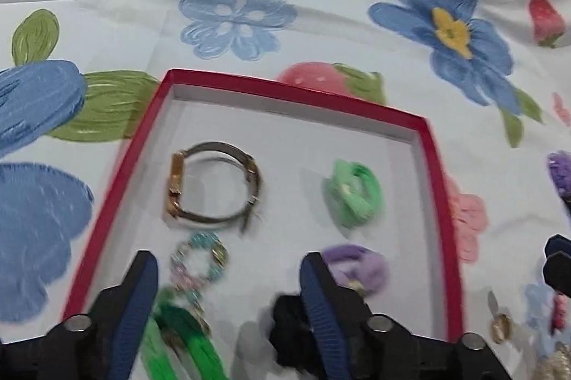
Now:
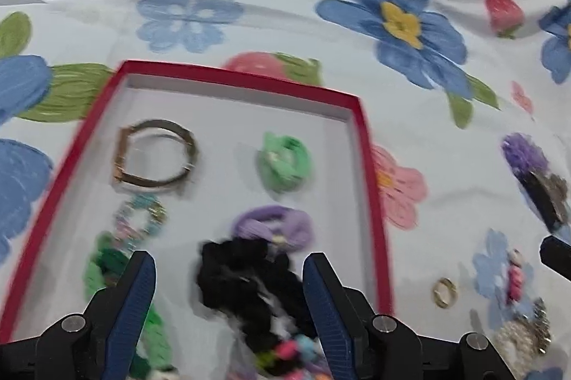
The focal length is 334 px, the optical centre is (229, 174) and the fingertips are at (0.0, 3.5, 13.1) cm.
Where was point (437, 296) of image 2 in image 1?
[494, 332]
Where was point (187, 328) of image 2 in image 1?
out of view
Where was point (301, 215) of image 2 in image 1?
[378, 257]
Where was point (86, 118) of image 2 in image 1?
[130, 138]
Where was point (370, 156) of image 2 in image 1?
[442, 187]
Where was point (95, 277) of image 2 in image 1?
[153, 336]
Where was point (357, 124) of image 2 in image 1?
[426, 149]
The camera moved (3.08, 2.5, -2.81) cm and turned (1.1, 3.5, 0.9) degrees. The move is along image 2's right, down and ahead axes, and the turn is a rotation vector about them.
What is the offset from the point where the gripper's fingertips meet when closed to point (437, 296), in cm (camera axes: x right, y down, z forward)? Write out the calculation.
Match in image 1: (494, 332)
Lens distortion: too large to triangulate
Estimated depth ≈ 20.4 cm
Right of the camera ≈ 15.7 cm
Down from the camera ≈ 9.2 cm
Offset = (right, down, depth) - fingertips = (15.7, 9.2, 20.4) - (0.0, 3.5, 13.1) = (15.7, 5.7, 7.3) cm
Would the fingertips close on that exact spot? no
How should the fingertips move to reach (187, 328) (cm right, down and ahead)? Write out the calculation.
Match in image 1: out of view, so can't triangulate
Estimated depth ≈ 17.4 cm
Right of the camera ≈ -2.3 cm
Down from the camera ≈ 8.7 cm
Offset = (right, down, depth) - fingertips = (-2.3, 8.7, 17.4) - (0.0, 3.5, 13.1) = (-2.3, 5.2, 4.3) cm
Would the fingertips close on that exact spot? no
